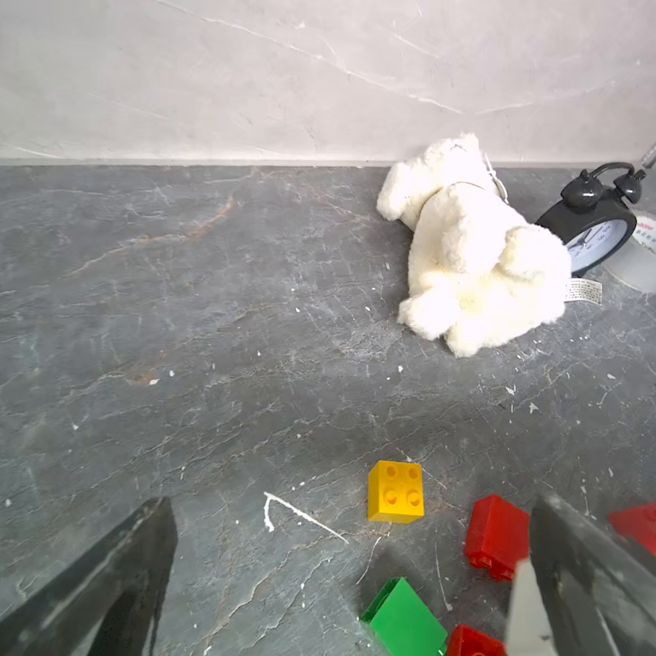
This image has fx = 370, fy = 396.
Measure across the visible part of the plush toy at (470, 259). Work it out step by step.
True size ≈ 21.0 cm
Opposite edges: (422, 155), (508, 340)
Size in pixels = √((508 − 422)² + (340 − 155)²) = 204 px
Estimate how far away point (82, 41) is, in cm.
37.3
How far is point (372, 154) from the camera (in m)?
0.549
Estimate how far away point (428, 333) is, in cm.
34.1
